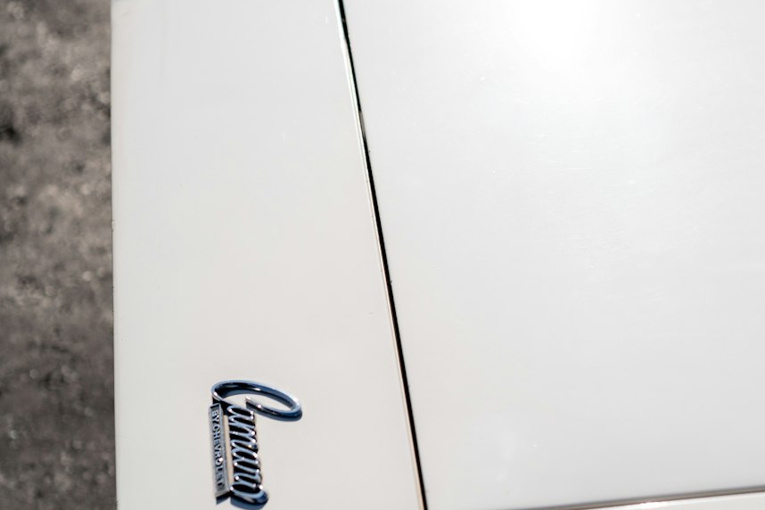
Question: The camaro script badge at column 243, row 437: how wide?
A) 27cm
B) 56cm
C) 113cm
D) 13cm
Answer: D)

